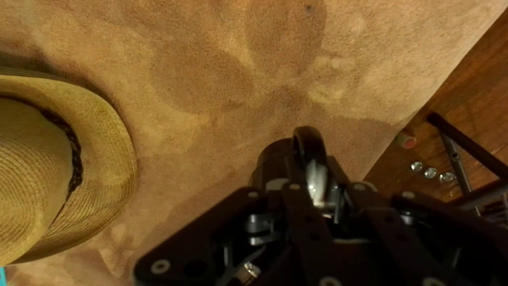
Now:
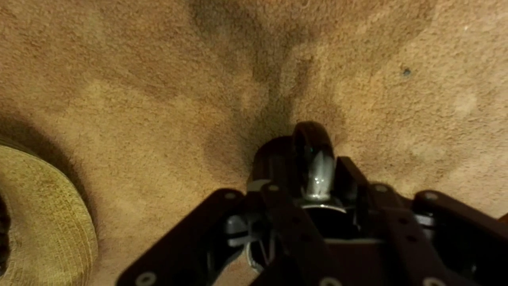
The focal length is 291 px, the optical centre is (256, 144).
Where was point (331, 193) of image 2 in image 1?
moved
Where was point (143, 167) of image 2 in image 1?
[157, 100]
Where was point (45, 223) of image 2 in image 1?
[103, 139]
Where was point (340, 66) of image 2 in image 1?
[265, 11]
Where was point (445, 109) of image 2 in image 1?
[343, 30]
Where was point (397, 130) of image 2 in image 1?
[315, 50]
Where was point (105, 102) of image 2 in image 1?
[128, 57]
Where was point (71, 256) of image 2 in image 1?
[120, 163]
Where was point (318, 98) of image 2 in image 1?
[257, 35]
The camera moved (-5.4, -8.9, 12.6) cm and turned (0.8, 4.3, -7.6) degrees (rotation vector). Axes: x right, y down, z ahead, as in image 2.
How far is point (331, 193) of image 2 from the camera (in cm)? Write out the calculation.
In image 1: it moved, so can't triangulate
Estimated depth: about 16.4 cm
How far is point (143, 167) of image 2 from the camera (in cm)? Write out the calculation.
In image 1: (157, 100)
Lens distortion: small
Corrected for the turn = (157, 100) rotated by (-0.8, -4.3, 7.6) degrees = (139, 88)
Disparity in y = 88 - 167 = -79 px
Pixels from centre = 88 - 144 = -56 px
Depth = (focal length * move down - pixels from centre * move ahead) / disparity = (291 * (-8.9) - (-56) * 12.6) / (-79) = (-2589.9 - (-705.6)) / (-79) = -1884.3 / (-79) = 23.9 cm
